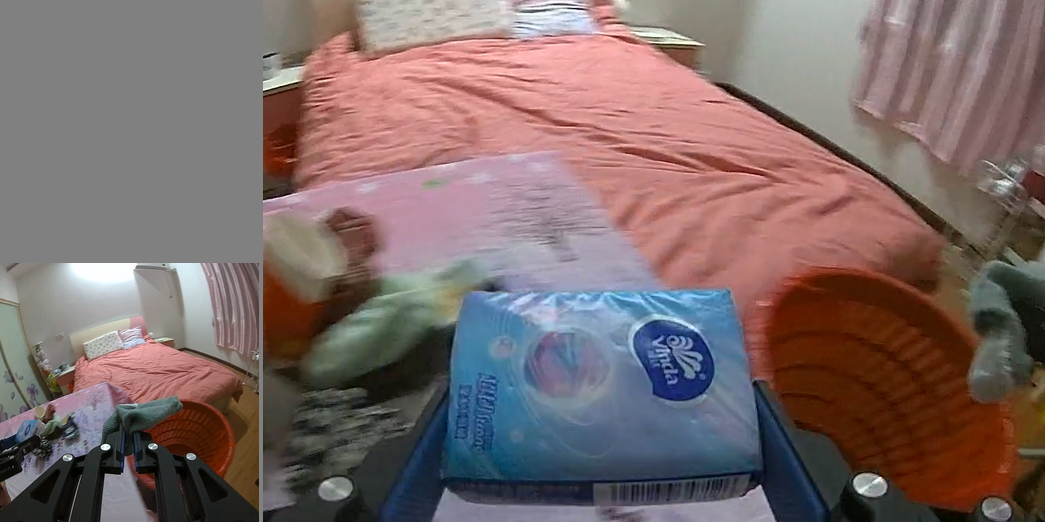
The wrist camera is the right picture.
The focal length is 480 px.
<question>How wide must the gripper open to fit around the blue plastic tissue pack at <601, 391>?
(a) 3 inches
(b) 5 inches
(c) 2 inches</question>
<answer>a</answer>
